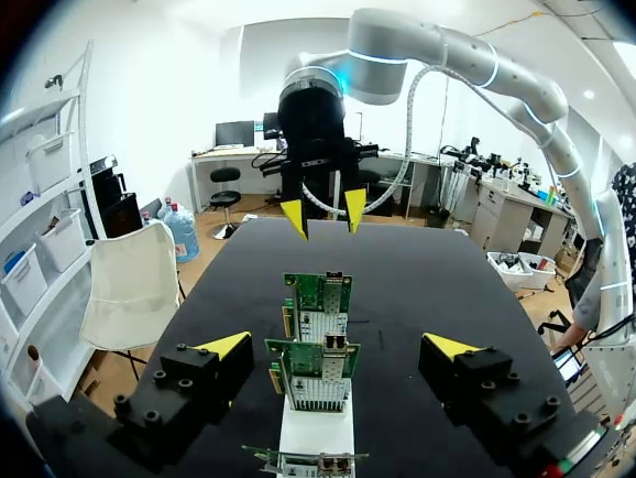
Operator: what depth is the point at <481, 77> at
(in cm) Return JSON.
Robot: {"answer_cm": 25}
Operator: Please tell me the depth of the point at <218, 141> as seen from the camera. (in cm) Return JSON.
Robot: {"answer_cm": 288}
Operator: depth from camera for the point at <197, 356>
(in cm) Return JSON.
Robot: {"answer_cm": 7}
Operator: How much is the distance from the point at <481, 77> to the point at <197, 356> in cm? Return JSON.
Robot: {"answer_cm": 49}
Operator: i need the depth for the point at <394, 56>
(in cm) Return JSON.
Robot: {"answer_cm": 25}
